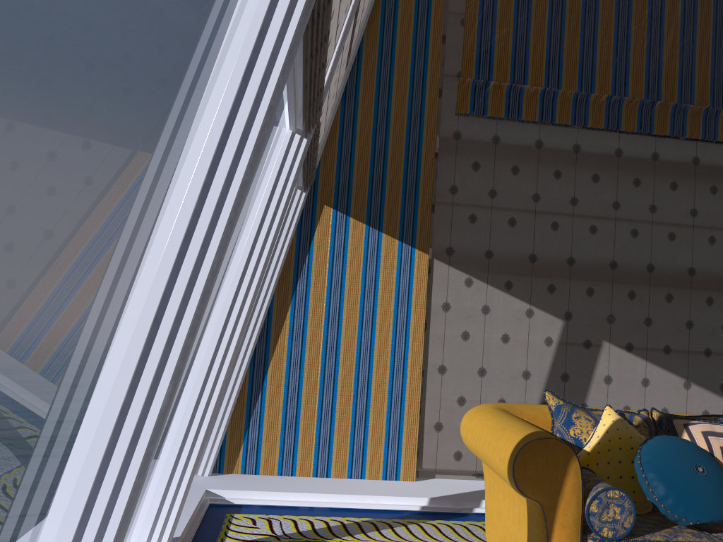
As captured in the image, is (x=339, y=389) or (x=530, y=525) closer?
(x=530, y=525)

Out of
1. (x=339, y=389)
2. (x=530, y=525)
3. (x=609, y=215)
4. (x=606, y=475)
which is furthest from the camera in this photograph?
(x=609, y=215)

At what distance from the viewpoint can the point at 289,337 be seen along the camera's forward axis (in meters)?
4.58

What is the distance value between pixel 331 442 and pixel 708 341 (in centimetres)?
309

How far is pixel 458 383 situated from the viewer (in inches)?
187

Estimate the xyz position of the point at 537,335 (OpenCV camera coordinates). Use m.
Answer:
(1.26, 0.45, 4.83)

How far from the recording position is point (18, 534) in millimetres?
18797

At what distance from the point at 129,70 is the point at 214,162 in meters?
23.1

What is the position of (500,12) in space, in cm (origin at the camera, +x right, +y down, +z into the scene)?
(96, -203, 478)

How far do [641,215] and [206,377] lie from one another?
144 inches

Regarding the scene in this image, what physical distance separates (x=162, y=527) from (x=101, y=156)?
2101 centimetres

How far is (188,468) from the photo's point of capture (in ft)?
9.83

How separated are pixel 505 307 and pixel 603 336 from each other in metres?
0.82

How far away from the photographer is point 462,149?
191 inches

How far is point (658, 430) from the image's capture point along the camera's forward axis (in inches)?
132

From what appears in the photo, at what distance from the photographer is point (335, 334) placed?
182 inches

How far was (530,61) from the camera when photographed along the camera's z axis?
4791 mm

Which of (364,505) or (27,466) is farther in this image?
(27,466)

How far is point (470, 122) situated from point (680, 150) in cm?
174

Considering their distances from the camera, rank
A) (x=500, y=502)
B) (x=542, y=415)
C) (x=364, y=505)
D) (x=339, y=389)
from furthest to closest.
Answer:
(x=339, y=389)
(x=364, y=505)
(x=542, y=415)
(x=500, y=502)

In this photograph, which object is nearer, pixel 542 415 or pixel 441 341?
pixel 542 415

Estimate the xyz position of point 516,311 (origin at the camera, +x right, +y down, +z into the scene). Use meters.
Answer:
(1.09, 0.26, 4.82)

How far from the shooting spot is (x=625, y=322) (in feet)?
16.1
